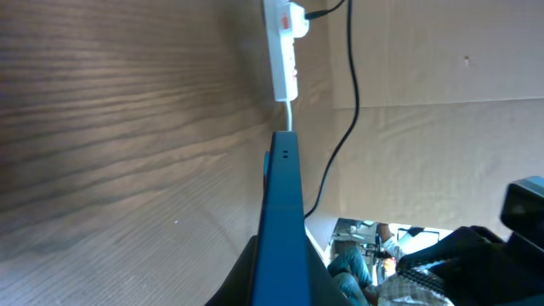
[request] How far into the scene is the spot at pixel (425, 188), counting from the camera in centimeters?
[reply] 86.6 centimetres
[request] Which is closer to the camera if you compare the spot at pixel (518, 211) and the spot at pixel (333, 109)?
[reply] The spot at pixel (518, 211)
[request] Along the viewing direction, how far away is the spot at pixel (366, 230) in centimeters?
[reply] 274.1 centimetres
[request] Let me know the depth of the spot at pixel (183, 287). Give it in centimeters.
[reply] 27.9 centimetres
[request] Depth of the spot at pixel (484, 33) from the viewer in centimeters?
[reply] 67.7 centimetres
